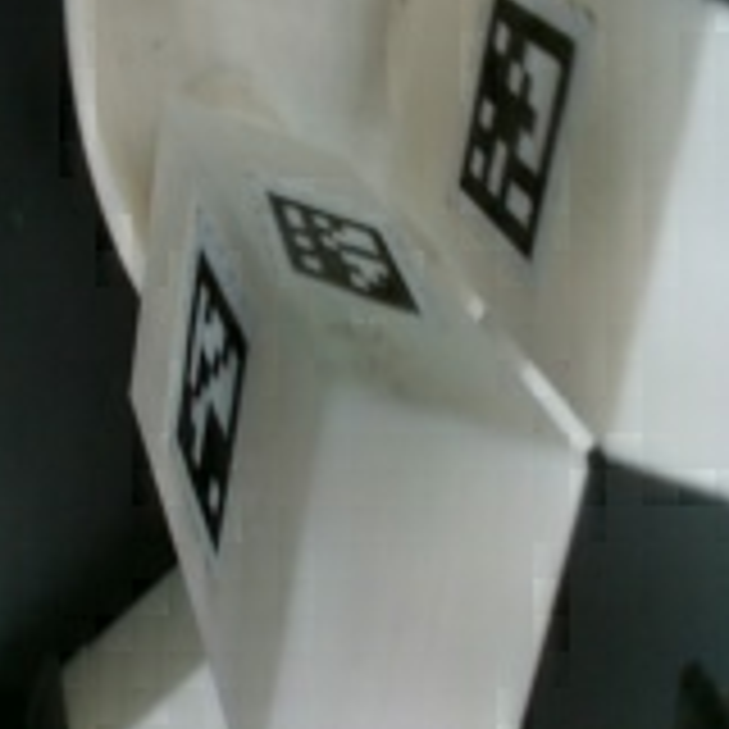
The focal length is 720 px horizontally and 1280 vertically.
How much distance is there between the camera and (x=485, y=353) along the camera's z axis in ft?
0.332

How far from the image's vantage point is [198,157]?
0.112 meters

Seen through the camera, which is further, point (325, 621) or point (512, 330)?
point (512, 330)

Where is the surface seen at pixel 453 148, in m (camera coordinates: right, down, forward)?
(0.016, -0.022, 0.132)

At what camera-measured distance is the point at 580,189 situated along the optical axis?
0.348 feet

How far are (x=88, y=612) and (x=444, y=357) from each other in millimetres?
136

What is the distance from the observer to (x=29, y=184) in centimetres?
16.3

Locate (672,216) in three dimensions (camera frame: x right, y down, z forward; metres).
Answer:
(0.039, -0.011, 0.094)

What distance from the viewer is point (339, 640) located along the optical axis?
8.7 cm

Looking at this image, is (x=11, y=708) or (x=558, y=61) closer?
(x=11, y=708)

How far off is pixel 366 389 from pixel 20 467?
13.2 cm

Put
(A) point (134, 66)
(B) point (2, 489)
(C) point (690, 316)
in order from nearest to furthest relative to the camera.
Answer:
(C) point (690, 316) < (A) point (134, 66) < (B) point (2, 489)

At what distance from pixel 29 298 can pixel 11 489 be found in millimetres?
31

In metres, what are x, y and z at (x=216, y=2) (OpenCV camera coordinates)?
(-0.032, -0.044, 0.152)

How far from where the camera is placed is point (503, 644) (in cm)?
9.3

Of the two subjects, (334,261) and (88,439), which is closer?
(334,261)

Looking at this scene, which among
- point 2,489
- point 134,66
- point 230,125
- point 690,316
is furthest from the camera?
point 2,489

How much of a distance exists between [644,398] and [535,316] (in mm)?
19

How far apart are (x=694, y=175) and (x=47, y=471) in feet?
0.503

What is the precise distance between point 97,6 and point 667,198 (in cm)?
10.6

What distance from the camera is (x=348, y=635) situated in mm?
87

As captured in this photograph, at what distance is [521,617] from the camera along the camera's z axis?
3.65 inches

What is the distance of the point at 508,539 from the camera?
0.090 m
